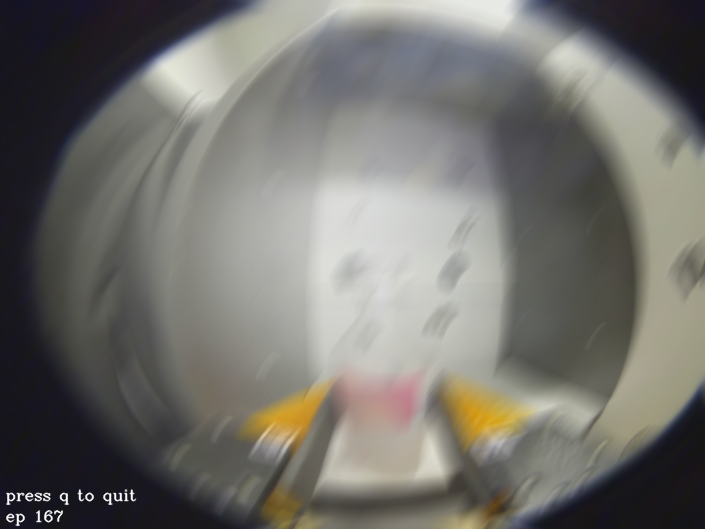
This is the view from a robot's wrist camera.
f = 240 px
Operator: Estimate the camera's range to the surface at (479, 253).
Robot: Roughly 38.3cm from the viewpoint.
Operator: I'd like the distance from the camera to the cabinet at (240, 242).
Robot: Estimated at 15.5cm.
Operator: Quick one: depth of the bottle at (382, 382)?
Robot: Around 9.7cm.
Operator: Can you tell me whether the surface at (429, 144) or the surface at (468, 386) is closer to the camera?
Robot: The surface at (468, 386), by the look of it.
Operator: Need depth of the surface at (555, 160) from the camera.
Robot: Depth: 21.8cm.
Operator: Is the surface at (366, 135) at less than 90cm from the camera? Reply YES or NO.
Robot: YES
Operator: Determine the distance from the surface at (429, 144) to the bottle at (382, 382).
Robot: Straight line: 49.7cm.
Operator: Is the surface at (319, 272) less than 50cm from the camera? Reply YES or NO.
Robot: YES
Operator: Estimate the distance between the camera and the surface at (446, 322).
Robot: Looks like 37.0cm.
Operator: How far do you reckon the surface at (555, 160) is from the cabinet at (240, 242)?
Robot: The distance is about 41.7cm.
